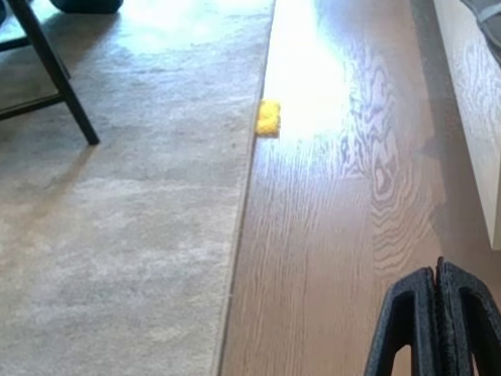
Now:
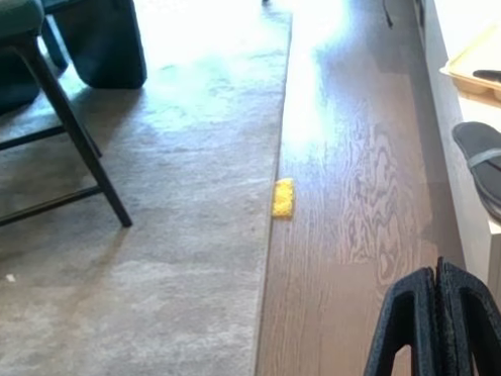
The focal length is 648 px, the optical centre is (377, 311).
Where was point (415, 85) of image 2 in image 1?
[416, 6]
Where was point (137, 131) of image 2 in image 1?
[111, 53]
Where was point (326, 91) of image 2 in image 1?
[319, 14]
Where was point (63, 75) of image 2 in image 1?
[34, 1]
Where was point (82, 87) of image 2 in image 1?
[53, 12]
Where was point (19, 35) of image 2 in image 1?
out of view
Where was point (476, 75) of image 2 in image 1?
out of view
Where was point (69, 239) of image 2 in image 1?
[28, 157]
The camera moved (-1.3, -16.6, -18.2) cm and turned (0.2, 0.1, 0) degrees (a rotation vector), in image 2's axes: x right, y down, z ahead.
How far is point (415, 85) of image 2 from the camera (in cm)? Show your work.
Same point in image 1: (416, 6)
Lens distortion: small
With the camera's turn undone = (416, 6) rotated by (-0.2, -0.1, 0) degrees = (415, 9)
Disparity in y = 9 - 85 = -76 px
Pixels from centre = 9 - 311 = -302 px
Depth = (focal length * move down - pixels from centre * move ahead) / disparity = (648 * (-16.6) - (-302) * (-18.2)) / (-76) = (-10756.8 - 5496.4) / (-76) = -16253.2 / (-76) = 213.9 cm
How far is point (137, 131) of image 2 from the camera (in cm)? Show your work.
Same point in image 1: (111, 53)
Lens distortion: small
With the camera's turn undone = (111, 53) rotated by (-0.2, -0.1, 0) degrees = (110, 55)
Disparity in y = 55 - 131 = -76 px
Pixels from centre = 55 - 311 = -256 px
Depth = (focal length * move down - pixels from centre * move ahead) / disparity = (648 * (-16.6) - (-256) * (-18.2)) / (-76) = (-10756.8 - 4659.2) / (-76) = -15416 / (-76) = 202.8 cm
